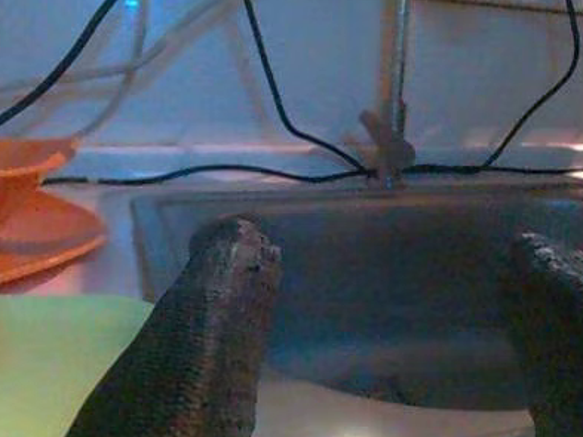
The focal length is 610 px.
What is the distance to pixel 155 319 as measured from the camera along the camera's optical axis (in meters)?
0.076

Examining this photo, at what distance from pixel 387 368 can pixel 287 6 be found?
0.370 metres

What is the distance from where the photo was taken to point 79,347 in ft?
0.798

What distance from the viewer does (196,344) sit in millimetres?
70

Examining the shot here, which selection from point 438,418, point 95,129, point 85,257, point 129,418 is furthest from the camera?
point 95,129

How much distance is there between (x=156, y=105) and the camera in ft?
1.931

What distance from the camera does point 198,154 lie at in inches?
23.89

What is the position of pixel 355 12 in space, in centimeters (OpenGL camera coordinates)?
(6.6, 21.1, -61.1)

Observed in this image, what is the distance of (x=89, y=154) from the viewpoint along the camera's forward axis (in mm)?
573

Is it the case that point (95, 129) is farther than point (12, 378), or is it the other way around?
point (95, 129)

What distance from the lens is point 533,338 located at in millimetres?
86

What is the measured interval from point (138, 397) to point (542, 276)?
57 mm

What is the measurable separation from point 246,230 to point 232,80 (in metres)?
0.522

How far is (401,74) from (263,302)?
1.757ft

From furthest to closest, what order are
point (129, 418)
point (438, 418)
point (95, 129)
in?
point (95, 129) > point (438, 418) > point (129, 418)

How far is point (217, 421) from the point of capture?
67 mm

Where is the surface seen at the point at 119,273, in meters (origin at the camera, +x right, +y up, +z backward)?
(-0.101, -0.032, -0.363)

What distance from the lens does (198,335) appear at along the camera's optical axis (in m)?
0.071

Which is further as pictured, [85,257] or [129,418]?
[85,257]

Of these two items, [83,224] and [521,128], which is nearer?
[83,224]

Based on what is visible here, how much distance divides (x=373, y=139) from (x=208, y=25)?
192 millimetres

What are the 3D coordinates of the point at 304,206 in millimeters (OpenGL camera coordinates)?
(13, 11, -558)

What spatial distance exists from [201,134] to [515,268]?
53.8cm
